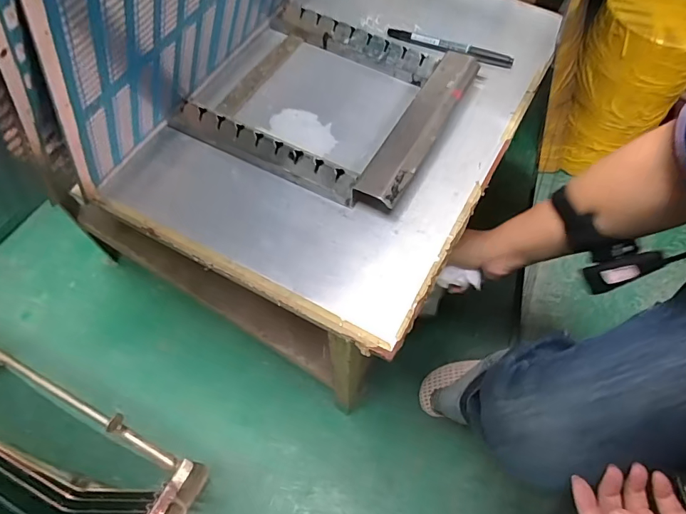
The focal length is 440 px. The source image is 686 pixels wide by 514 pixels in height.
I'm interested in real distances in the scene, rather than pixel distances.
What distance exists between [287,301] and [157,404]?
0.551m

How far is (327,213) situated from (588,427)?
0.274 meters

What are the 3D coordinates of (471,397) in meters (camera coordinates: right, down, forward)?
(0.172, 0.188, 0.564)

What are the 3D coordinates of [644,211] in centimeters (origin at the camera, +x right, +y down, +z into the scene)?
(24.9, -3.7, 35.0)

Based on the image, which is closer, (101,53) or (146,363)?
(101,53)

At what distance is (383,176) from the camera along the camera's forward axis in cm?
36.4

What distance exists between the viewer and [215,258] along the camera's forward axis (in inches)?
14.26

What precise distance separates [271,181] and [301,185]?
29 mm

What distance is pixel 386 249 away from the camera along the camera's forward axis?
1.204 feet

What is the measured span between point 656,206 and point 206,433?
721 mm

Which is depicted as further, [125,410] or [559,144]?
[559,144]

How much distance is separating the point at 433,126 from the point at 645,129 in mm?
769

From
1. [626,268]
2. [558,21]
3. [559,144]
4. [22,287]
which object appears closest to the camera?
[626,268]

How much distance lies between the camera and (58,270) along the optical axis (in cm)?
92.7

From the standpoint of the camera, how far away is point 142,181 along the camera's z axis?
1.333 feet

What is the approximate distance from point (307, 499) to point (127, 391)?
0.364 metres

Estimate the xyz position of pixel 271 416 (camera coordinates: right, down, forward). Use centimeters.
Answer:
(-12.3, 28.2, 76.8)

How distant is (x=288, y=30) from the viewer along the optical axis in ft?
1.625

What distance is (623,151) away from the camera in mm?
358

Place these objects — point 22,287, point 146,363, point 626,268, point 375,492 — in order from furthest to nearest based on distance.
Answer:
point 22,287 > point 146,363 > point 375,492 > point 626,268

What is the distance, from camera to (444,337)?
808 mm

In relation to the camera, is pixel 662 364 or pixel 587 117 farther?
pixel 587 117

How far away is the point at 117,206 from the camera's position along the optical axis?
38.8 centimetres
